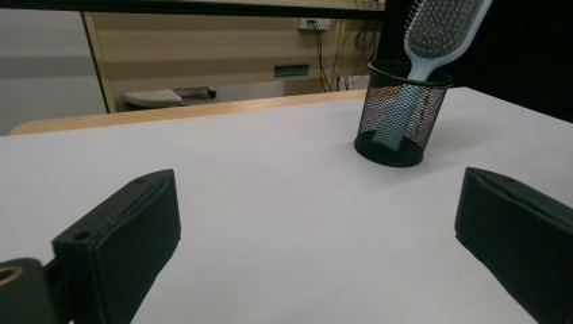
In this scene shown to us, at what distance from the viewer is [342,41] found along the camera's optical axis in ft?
5.362

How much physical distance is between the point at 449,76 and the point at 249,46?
128.4cm

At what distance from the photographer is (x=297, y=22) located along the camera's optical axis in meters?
1.471

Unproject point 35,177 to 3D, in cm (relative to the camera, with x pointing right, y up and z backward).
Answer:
(-22.7, -1.4, -26.3)

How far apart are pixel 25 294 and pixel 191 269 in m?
0.156

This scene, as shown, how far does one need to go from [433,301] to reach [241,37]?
142.8cm

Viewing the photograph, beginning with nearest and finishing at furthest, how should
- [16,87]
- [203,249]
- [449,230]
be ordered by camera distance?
1. [203,249]
2. [449,230]
3. [16,87]

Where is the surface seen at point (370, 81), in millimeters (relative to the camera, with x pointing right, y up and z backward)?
(90, 87, -314)

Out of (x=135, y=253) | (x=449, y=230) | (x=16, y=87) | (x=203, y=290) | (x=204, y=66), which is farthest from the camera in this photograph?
(x=204, y=66)

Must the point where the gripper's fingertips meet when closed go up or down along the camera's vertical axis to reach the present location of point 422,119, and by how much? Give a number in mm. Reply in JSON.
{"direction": "up", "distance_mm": 51}

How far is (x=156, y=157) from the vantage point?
0.308 m

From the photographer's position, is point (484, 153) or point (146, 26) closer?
point (484, 153)

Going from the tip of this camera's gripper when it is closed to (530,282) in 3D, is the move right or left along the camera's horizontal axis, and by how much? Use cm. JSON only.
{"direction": "right", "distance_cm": 4.8}

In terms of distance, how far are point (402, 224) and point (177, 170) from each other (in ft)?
0.703

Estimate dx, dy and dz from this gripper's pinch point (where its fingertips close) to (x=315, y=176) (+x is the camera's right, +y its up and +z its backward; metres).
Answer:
(0.020, -0.007, -0.187)

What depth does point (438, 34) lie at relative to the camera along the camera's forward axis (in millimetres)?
310

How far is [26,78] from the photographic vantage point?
1.075 metres

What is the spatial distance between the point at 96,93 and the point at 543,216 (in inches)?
57.43

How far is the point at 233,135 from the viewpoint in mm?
364

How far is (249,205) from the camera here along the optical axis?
253mm

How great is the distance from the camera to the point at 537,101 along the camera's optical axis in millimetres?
872

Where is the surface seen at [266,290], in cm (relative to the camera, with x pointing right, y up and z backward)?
(-1.3, -8.1, -18.5)

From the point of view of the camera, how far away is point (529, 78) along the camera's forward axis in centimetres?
88.8

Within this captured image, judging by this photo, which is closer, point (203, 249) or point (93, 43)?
point (203, 249)

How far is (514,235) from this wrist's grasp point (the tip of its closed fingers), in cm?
6.3

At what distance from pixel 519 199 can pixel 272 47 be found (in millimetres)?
1546

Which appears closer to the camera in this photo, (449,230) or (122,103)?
(449,230)
